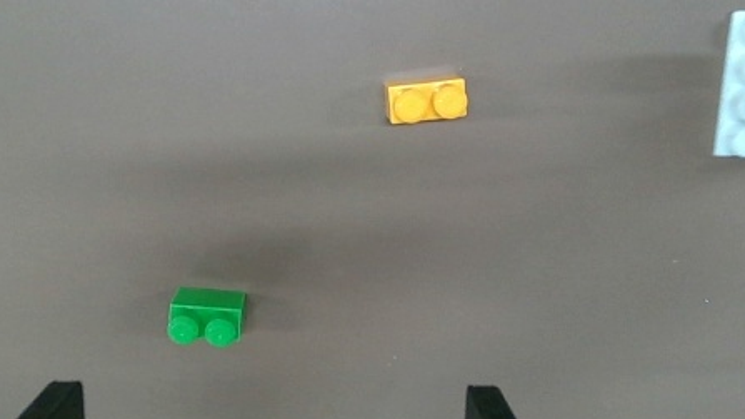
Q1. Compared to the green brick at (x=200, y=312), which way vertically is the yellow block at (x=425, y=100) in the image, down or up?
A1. up

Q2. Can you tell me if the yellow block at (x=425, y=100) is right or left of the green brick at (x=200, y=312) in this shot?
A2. right

